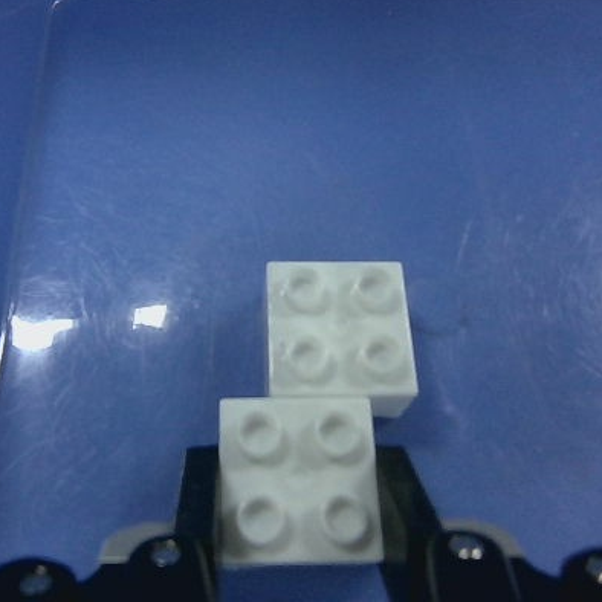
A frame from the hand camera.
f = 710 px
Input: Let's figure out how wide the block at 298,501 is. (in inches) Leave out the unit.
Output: 1.2
